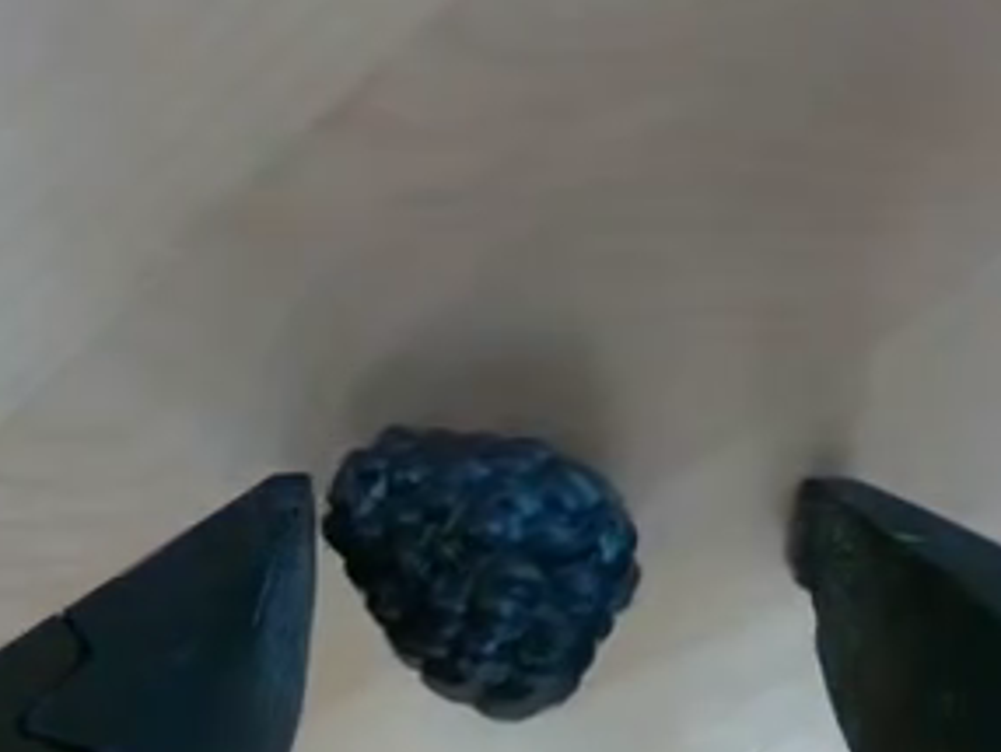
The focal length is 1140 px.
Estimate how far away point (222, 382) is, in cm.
11.1
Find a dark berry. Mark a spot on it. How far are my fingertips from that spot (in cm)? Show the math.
Where the fingertips would meet: pixel (532, 520), depth ≈ 11.0 cm
Dark berry: pixel (484, 568), depth ≈ 10.5 cm
Forward = object depth − fingertip depth = 10.5 − 11.0 = -0.5 cm
Right of the fingertips ≈ -0.5 cm
Down from the fingertips ≈ 0.4 cm
Total distance = √(forward² + right² + down²) = √((-0.5)² + (-0.5)² + 0.4²) = 0.8 cm
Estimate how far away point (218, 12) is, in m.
0.09
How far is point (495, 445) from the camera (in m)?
0.11
